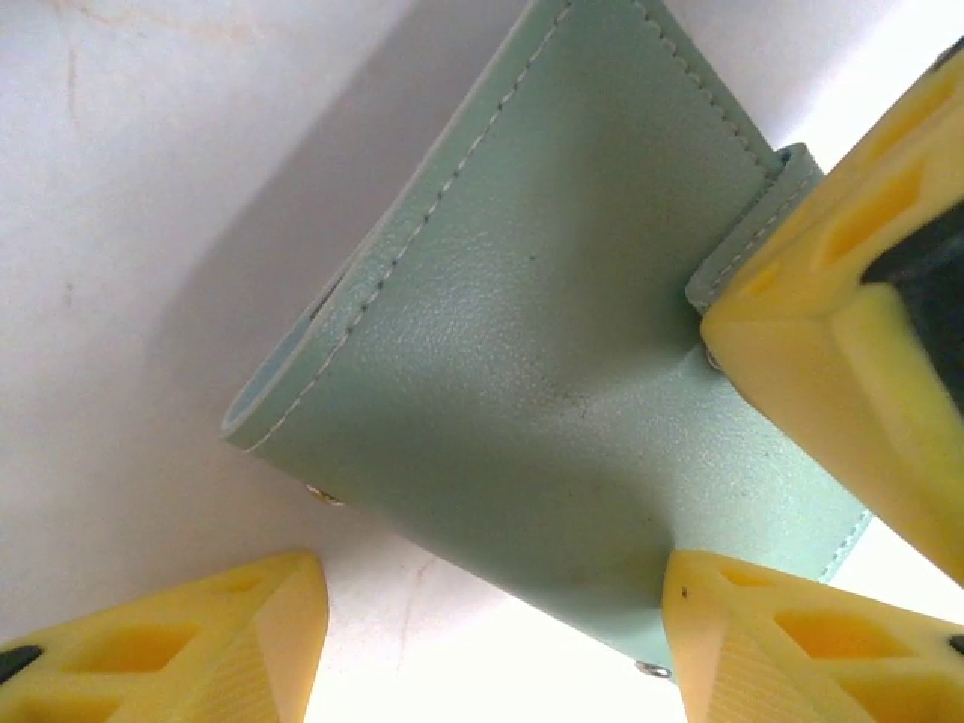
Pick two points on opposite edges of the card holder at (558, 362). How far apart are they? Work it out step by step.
Physical size ≈ 7.8 cm
Opposite edges: (470, 572), (786, 147)
Apparent size = √((786 − 470)² + (572 − 147)²) = 530 px
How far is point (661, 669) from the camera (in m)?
0.104
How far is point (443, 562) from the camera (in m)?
0.101
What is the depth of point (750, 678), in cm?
6.4
